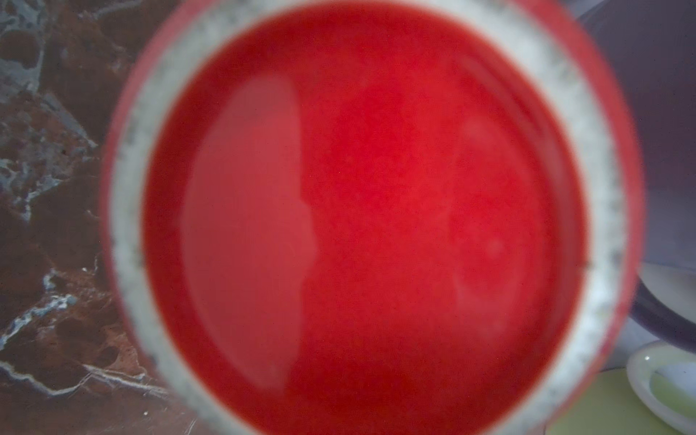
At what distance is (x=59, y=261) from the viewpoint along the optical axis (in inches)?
5.10

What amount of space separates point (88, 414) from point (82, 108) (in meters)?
0.160

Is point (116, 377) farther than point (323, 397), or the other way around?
point (116, 377)

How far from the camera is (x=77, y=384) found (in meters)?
0.140

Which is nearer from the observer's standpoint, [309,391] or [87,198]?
[309,391]

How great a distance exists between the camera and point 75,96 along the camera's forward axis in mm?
118

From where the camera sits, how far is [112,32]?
0.114 metres

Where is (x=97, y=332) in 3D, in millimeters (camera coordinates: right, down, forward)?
(-138, 60, 135)

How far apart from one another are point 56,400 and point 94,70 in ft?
0.568

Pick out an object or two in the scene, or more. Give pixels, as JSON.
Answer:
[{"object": "pale ring", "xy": [358, 207]}]

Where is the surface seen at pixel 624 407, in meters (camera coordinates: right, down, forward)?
(0.136, 0.087, 0.119)

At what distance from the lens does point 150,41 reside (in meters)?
0.115

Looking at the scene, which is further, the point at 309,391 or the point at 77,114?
the point at 77,114

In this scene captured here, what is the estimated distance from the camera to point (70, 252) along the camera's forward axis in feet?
0.423

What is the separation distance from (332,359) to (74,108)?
0.163 meters

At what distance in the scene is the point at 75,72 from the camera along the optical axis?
11.6 cm

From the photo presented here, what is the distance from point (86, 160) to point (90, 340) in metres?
0.093

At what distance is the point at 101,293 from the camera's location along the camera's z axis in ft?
0.433
